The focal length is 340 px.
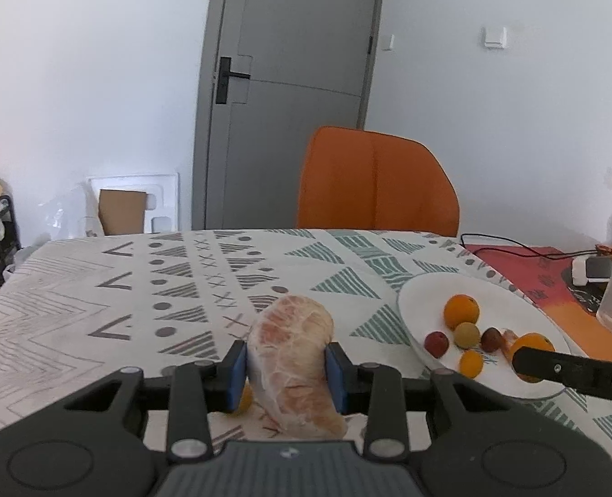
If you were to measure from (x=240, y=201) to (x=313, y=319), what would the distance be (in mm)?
1620

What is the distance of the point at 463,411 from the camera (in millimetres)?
68

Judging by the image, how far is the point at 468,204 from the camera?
113.5 cm

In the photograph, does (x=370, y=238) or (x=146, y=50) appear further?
(x=146, y=50)

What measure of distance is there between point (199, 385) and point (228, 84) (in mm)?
1626

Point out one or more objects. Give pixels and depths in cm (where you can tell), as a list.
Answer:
- peeled pomelo segment [292, 357]: 13.3 cm
- orange chair [376, 180]: 86.0 cm
- white plate [415, 298]: 33.5 cm
- small orange fruit [245, 401]

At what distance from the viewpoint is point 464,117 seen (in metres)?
1.108

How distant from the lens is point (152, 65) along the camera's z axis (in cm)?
128.5

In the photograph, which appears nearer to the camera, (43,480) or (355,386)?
(43,480)

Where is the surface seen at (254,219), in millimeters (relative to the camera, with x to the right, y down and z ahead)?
(-275, -156, 1784)

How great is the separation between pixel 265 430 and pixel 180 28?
1.653 m

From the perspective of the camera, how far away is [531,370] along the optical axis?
0.172m

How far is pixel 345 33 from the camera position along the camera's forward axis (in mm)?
1517

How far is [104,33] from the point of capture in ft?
3.659

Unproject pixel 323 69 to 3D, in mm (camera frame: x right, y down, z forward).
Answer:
(101, -927, 1571)

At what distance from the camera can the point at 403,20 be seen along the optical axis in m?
1.346

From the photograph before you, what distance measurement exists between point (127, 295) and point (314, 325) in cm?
24.6

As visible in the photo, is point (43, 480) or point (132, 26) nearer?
point (43, 480)
